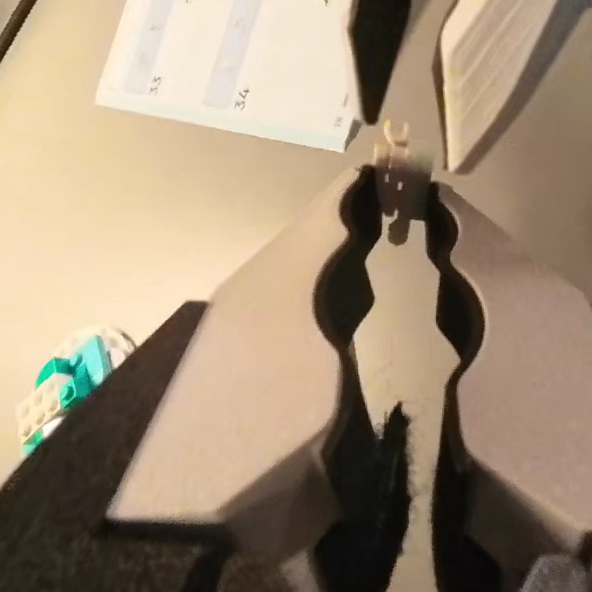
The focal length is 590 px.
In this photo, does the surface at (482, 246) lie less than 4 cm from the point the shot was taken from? No.
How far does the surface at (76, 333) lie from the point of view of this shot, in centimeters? 27.2
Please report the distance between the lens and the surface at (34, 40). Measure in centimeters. 38.9
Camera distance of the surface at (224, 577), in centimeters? 6.3
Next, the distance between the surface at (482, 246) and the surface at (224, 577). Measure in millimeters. 69
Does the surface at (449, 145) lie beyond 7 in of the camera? No.
